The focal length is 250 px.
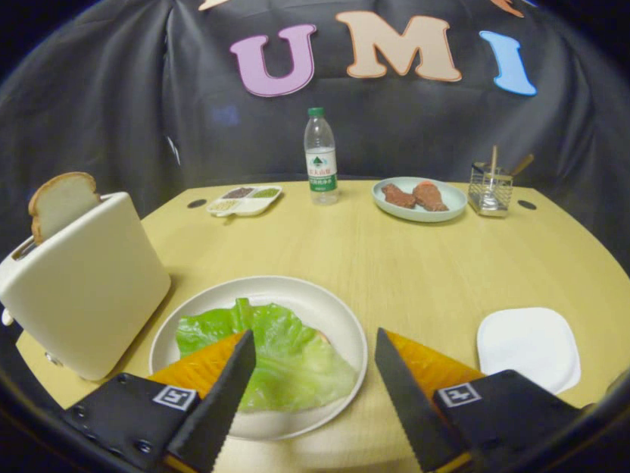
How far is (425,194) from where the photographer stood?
516mm

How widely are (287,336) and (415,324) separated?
14.2 cm

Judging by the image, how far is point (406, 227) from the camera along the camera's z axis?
435 millimetres

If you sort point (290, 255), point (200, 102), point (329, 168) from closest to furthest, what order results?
point (290, 255) < point (329, 168) < point (200, 102)

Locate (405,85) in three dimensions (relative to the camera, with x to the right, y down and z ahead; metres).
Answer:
(0.275, -0.537, 0.593)

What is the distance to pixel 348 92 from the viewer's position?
2.136ft

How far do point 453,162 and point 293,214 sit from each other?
0.576 m

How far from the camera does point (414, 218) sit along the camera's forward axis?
1.437 feet

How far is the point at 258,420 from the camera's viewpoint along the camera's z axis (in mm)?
147

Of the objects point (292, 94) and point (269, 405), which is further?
point (292, 94)

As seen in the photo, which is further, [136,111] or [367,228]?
[136,111]

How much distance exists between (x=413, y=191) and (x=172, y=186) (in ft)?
2.762

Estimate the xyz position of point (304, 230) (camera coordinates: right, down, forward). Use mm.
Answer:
(-21, -14, 466)

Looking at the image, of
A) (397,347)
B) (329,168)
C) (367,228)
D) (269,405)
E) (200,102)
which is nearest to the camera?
(397,347)

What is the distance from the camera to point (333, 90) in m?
0.656

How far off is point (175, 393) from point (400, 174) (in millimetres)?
844

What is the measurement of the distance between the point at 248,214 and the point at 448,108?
70.0 cm

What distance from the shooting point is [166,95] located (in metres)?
0.670

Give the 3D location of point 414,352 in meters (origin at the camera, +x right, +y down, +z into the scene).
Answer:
(0.050, 0.067, 0.106)

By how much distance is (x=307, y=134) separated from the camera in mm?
476

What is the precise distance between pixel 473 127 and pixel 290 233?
0.700 m

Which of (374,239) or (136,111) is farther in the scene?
(136,111)

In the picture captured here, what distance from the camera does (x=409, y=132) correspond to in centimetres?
68.4
